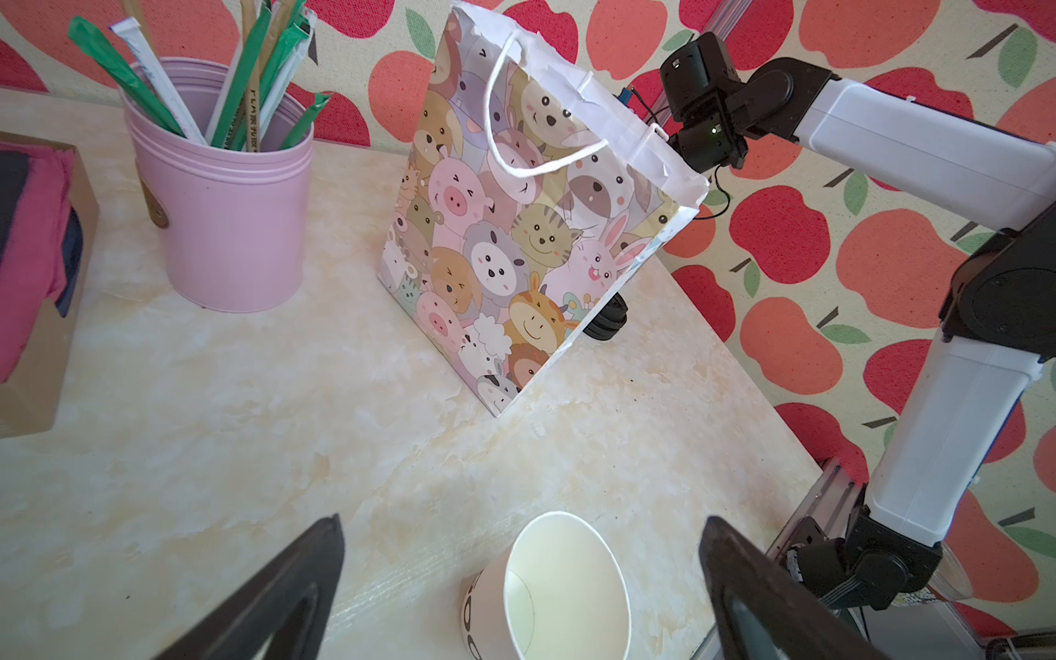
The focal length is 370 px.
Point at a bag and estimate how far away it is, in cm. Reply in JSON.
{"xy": [548, 191], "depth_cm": 27.1}
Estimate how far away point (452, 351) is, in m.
0.40
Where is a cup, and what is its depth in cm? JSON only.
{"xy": [544, 606], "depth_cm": 31.4}
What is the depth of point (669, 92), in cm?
43.9
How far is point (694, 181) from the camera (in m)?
0.30
